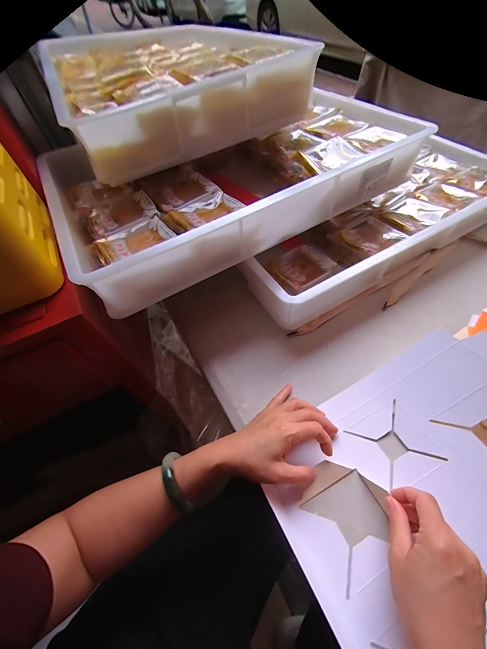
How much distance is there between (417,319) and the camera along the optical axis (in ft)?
1.46

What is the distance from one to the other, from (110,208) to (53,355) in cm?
23.2

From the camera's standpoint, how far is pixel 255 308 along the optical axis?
473 mm

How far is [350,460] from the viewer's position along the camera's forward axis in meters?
0.33

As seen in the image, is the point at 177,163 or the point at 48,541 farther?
the point at 177,163

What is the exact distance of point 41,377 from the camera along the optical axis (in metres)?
0.37

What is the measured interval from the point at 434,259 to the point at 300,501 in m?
0.51

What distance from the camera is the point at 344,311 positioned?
0.46 metres

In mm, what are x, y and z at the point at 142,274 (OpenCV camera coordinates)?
(-121, -61, 311)

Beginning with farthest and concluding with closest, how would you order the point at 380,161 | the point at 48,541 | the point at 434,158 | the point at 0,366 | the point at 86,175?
1. the point at 434,158
2. the point at 86,175
3. the point at 380,161
4. the point at 0,366
5. the point at 48,541

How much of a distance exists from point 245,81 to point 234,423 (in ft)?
1.62

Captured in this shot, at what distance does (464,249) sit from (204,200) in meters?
0.54

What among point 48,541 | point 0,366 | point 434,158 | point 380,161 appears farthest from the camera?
point 434,158

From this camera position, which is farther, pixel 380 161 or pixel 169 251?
pixel 380 161

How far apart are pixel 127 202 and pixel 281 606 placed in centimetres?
110.3

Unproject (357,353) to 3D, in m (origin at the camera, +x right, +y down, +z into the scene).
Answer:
(0.183, 0.047, 0.415)

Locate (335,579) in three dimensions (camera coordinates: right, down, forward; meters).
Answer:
(0.095, 0.264, 0.268)

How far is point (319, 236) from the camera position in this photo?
0.54m

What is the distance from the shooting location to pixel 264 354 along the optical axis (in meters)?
0.43

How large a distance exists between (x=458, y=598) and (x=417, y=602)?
1.18 inches

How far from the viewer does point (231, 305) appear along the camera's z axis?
48.4 centimetres

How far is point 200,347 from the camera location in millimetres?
438

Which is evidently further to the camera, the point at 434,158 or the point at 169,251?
the point at 434,158
